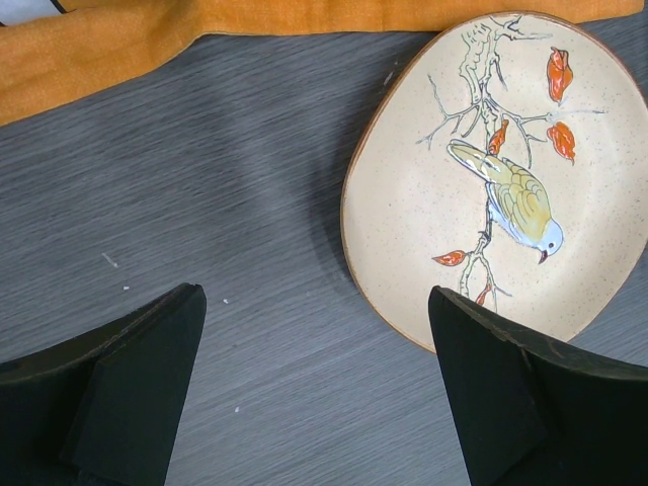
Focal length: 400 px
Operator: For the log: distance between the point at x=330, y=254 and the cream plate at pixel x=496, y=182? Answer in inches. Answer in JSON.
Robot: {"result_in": 4.4}
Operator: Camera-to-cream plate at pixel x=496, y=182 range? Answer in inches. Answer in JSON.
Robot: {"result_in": 9.6}
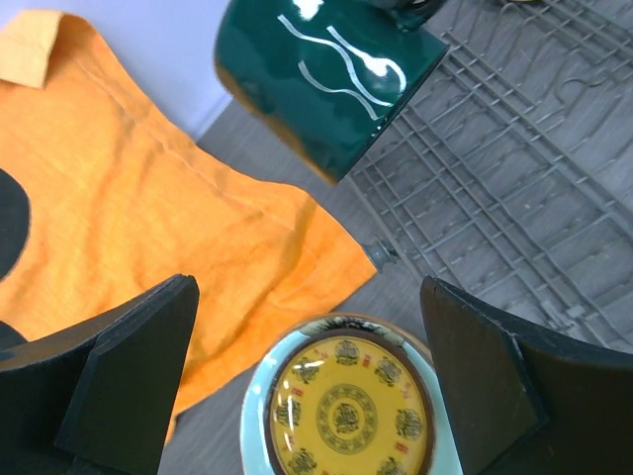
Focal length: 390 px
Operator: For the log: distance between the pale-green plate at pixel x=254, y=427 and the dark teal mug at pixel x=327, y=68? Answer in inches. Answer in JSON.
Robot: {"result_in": 12.5}
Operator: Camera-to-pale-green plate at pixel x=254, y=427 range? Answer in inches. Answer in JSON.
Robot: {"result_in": 13.9}
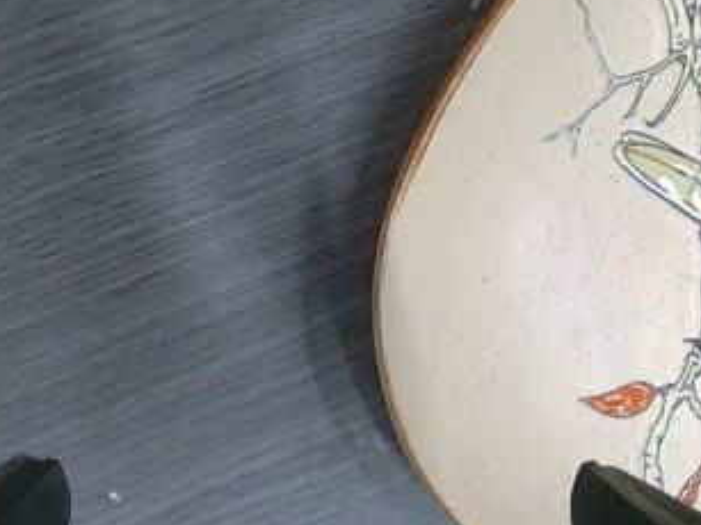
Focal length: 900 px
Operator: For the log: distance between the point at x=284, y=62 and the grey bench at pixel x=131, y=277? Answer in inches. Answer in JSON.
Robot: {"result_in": 2.6}
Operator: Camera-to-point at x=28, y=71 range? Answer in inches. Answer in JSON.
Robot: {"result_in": 8.6}
